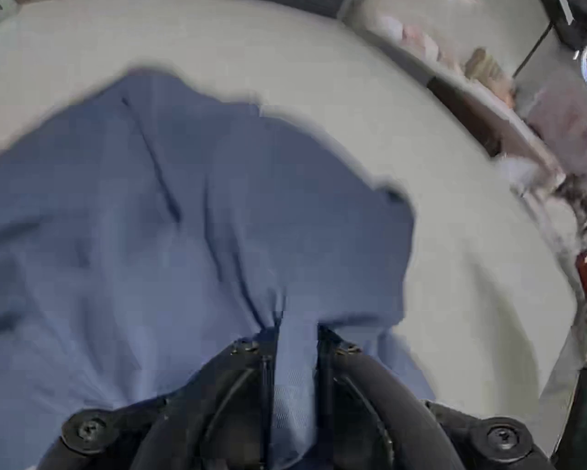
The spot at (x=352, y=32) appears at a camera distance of 0.85 m.
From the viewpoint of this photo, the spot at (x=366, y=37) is 2.00 m away.
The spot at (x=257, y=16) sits 0.53 m from the camera.
